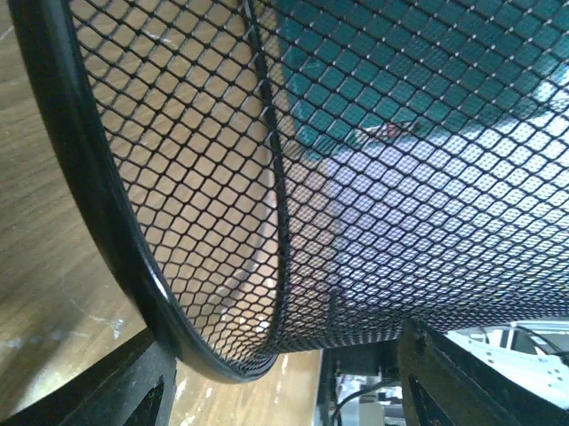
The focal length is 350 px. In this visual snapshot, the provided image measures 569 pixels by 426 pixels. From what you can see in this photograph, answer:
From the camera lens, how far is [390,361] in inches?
17.79

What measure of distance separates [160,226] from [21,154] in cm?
6.5

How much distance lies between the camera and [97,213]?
0.209 feet

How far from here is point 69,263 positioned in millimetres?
93

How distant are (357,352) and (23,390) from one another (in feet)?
1.503

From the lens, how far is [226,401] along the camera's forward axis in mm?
182

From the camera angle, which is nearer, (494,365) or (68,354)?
(68,354)

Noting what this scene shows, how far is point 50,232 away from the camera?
3.44 inches

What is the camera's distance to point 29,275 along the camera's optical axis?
8.2 cm

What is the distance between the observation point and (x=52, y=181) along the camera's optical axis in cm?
8.9

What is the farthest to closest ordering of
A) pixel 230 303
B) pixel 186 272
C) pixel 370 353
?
pixel 370 353 > pixel 230 303 > pixel 186 272

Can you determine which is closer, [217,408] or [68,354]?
[68,354]

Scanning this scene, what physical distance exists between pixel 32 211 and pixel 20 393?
0.137 feet

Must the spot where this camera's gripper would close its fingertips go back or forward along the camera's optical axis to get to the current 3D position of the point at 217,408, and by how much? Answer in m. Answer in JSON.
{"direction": "forward", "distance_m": 0.076}

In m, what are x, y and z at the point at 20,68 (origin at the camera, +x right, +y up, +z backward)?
(-0.063, 0.035, -0.082)

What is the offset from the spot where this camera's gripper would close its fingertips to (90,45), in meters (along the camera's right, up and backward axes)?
(-0.063, 0.089, -0.016)

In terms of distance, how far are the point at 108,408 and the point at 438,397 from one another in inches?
2.57

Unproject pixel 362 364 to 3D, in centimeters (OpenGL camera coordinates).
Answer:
(10.7, -20.0, -47.0)

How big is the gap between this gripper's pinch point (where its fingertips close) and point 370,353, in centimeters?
42.7

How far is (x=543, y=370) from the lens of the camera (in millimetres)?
491

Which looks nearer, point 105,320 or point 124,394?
point 124,394

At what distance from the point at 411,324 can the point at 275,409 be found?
215mm

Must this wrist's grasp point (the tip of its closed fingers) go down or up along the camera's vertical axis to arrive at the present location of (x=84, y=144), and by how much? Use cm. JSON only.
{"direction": "up", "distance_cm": 4.7}

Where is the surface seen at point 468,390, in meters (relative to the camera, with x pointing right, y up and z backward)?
(0.033, -0.031, -0.061)

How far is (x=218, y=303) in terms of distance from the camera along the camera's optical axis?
18.3 cm

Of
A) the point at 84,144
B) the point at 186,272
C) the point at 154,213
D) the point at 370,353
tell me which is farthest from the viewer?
the point at 370,353
